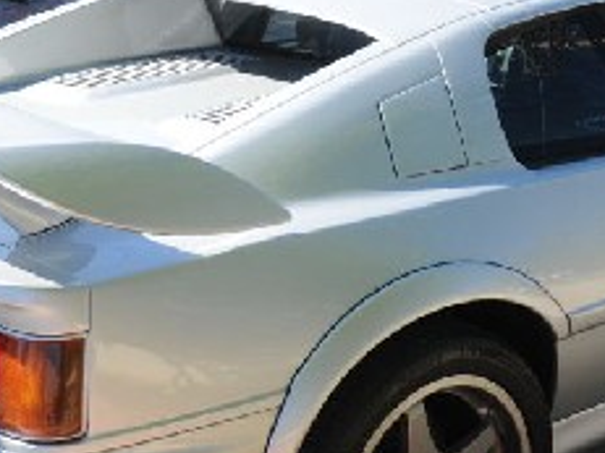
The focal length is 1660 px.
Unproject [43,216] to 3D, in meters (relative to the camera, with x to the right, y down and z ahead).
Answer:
(-0.49, -0.02, 3.15)

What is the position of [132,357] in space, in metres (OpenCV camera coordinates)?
(-0.32, 0.24, 3.11)

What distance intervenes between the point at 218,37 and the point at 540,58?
101cm

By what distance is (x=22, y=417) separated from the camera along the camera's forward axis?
3.10 metres

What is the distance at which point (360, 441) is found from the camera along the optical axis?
11.1 ft

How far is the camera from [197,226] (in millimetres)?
3178

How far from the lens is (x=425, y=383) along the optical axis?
348cm

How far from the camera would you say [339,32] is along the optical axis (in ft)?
13.2

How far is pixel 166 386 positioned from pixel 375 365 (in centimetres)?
50

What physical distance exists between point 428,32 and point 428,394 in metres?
0.88

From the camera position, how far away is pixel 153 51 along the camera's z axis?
4.62 m

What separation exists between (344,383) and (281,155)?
503 millimetres

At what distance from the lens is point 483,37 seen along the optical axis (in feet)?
12.7

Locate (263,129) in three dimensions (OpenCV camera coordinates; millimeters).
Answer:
(-84, -208, 3568)

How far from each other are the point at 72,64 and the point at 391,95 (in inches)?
50.0

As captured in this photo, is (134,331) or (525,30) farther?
(525,30)

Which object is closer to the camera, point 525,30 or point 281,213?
point 281,213

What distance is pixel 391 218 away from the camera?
3.50 metres

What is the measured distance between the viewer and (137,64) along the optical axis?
4552 millimetres

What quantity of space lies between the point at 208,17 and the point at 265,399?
162 cm
